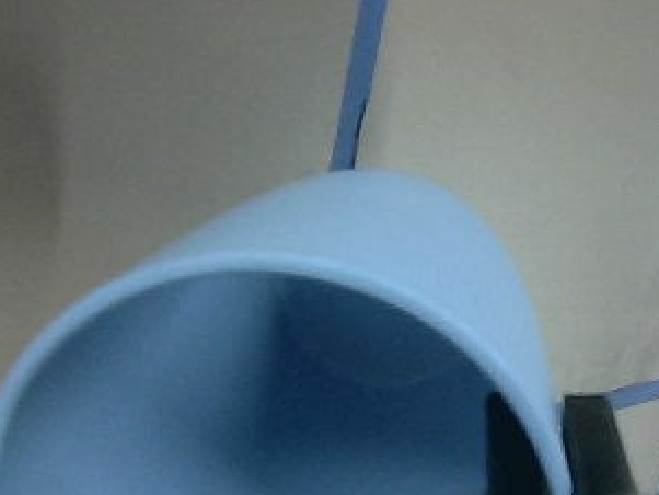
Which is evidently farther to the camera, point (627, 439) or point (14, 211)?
point (627, 439)

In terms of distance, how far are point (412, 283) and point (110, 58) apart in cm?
13.4

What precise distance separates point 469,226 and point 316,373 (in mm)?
67

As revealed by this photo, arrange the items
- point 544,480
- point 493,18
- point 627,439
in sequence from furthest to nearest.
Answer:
point 627,439
point 493,18
point 544,480

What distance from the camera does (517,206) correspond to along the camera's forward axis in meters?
0.351

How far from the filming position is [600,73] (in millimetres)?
361

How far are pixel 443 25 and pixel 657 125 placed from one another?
5.31 inches

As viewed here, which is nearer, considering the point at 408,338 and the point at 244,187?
the point at 408,338

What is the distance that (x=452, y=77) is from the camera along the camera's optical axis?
312 mm

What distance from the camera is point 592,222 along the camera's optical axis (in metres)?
0.384

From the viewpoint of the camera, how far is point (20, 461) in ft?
0.484

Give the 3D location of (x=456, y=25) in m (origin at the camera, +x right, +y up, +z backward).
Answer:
(0.038, 0.068, -0.307)

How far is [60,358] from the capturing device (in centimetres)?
14.7

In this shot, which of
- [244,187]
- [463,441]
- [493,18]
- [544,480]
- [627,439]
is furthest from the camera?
[627,439]

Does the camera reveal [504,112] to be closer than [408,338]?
No

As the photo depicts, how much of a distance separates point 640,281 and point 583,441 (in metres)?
0.299

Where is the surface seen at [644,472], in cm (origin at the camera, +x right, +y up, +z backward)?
(14.6, -10.5, -46.7)

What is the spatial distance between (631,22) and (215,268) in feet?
0.922

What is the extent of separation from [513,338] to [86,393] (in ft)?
0.215

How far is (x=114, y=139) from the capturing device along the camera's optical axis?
0.246 m

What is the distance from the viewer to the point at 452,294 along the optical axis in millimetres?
138

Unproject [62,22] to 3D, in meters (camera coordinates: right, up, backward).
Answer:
(-0.057, 0.049, -0.231)

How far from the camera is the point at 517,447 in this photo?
0.444 feet
